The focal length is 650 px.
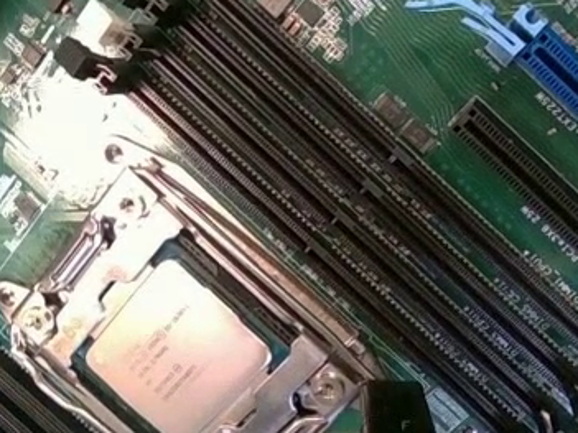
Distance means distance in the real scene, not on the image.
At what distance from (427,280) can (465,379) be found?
0.089 ft

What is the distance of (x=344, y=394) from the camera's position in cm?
16.5

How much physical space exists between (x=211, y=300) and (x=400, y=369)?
0.171 feet

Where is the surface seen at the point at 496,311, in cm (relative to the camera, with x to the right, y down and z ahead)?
(5.0, 2.3, 15.1)

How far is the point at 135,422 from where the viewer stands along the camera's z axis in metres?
0.183

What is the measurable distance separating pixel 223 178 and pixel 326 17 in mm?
45

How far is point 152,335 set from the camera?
6.81 inches

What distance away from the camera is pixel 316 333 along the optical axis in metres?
0.165

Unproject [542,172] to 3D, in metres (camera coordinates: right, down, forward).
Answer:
(0.054, -0.010, 0.135)

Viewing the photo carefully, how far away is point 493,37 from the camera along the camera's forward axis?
0.419ft

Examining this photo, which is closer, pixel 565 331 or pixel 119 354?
pixel 565 331

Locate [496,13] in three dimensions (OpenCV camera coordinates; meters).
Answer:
(0.046, -0.045, 0.141)

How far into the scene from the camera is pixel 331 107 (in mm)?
150

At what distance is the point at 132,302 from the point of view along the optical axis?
0.567ft

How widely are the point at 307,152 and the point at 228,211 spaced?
2.7 centimetres

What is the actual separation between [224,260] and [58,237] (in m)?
0.050

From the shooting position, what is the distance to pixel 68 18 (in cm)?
16.8

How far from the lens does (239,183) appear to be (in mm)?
162

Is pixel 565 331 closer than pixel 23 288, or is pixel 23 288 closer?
pixel 565 331

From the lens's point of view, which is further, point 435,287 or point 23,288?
point 23,288

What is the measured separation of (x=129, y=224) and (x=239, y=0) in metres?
0.063
